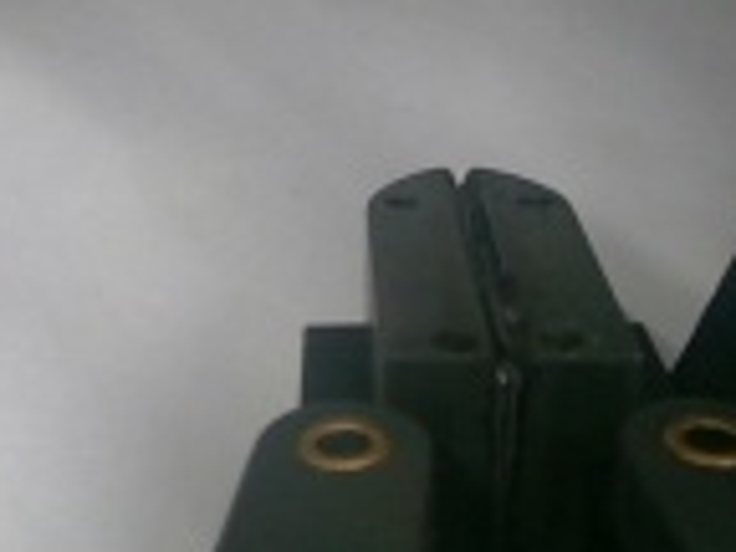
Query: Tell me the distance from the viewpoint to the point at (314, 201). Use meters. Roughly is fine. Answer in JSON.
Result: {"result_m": 0.12}
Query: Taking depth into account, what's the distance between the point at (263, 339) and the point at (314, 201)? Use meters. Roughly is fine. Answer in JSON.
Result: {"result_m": 0.02}
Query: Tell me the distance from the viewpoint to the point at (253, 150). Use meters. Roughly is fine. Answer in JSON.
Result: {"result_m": 0.13}
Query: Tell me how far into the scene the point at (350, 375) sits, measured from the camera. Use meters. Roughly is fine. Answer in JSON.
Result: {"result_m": 0.08}
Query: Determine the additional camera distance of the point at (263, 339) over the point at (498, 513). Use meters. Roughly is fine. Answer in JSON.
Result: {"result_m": 0.04}
